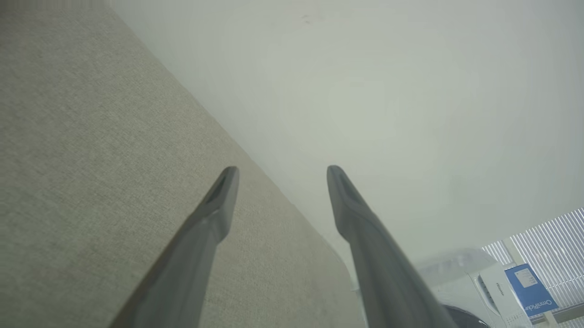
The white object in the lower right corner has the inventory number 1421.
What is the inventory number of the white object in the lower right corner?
Its inventory number is 1421.

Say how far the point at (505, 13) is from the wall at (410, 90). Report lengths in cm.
27.7 centimetres

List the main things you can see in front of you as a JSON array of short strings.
["two dark gripper fingers", "grey-beige textured surface", "plain pale wall", "white object with a dark rounded part", "blue and white label or box", "window blinds"]

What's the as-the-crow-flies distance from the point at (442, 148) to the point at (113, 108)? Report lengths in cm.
84.3 centimetres

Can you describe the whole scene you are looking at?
My two dark gripper fingers point into a tilted view, with a plain grey-beige textured surface on the left and a smooth pale wall across the upper right. In the lower right corner there is a white object with a dark rounded part, next to something blue and white with printing on it. Bright slatted blinds are visible behind them.

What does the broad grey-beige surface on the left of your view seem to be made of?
It seems to be made of a woven fabric or carpet-like textile.

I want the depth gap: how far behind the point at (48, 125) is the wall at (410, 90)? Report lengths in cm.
43.7 centimetres

